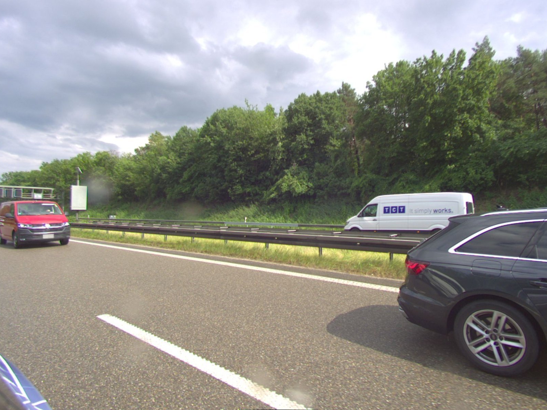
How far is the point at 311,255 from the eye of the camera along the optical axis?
32.4 feet

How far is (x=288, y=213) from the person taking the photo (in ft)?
140

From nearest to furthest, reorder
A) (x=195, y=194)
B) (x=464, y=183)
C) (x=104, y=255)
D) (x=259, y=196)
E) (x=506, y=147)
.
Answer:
(x=104, y=255) → (x=506, y=147) → (x=464, y=183) → (x=259, y=196) → (x=195, y=194)

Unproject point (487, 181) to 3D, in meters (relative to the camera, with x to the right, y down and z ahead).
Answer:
(19.93, -2.13, 31.25)

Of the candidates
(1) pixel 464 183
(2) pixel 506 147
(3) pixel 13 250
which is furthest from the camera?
(1) pixel 464 183

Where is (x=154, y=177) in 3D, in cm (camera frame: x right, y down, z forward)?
(-2278, -510, 6576)

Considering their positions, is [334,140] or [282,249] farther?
[334,140]

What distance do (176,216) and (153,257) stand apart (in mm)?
50585

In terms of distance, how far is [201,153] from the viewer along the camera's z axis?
57.6 m

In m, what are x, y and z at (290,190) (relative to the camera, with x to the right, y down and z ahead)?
(2.21, -1.80, 43.37)

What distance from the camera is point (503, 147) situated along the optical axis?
29.2 m

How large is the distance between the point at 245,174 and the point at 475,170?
1203 inches

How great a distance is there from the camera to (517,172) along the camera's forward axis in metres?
29.9

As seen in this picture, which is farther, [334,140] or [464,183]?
[334,140]

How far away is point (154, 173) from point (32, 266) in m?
59.1

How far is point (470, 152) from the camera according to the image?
31.9 m

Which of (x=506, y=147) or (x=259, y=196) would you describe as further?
(x=259, y=196)

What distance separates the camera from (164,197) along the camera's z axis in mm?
76878

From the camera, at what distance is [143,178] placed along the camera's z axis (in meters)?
78.6

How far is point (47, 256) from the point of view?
12.2 metres

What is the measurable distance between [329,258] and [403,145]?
106ft

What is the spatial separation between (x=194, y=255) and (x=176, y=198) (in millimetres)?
52125

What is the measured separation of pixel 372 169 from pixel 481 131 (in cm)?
1152
